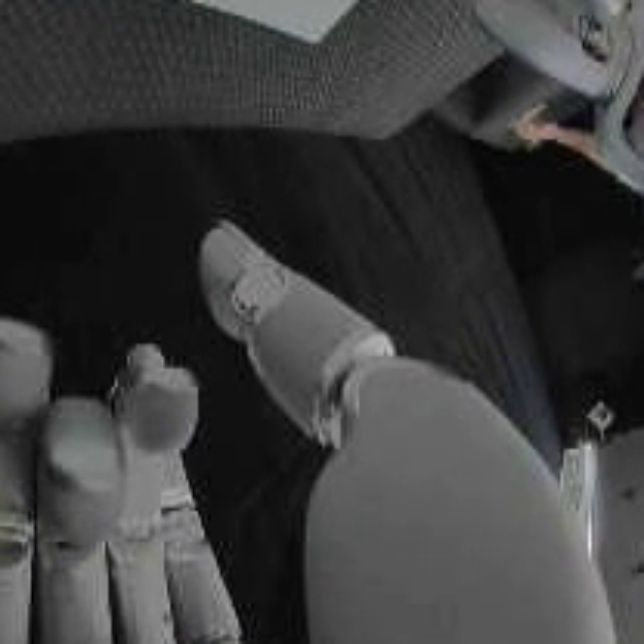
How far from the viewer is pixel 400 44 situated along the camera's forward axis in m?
0.492

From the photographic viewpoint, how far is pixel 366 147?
1.898m

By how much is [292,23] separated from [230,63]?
0.198 feet

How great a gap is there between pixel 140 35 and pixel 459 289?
2.372 meters

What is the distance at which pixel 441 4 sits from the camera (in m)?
0.439

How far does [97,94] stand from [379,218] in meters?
1.670

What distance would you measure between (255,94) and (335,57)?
0.098 m

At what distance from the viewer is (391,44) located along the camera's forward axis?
47.9 centimetres

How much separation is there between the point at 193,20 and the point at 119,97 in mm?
75

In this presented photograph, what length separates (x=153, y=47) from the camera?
26.6 centimetres

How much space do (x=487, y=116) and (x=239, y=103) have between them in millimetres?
1363

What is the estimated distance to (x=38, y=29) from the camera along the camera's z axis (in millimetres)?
184

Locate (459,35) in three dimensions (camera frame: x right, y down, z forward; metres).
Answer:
(0.201, -0.326, 0.543)

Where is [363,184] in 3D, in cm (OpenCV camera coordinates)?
(18.9, -48.4, 182.6)

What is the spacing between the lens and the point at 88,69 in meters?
0.240

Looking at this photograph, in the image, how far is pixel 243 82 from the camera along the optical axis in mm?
384

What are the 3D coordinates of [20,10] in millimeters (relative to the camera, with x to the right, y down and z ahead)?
(-150, -143, 165)

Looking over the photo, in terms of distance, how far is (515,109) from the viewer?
146.7 centimetres
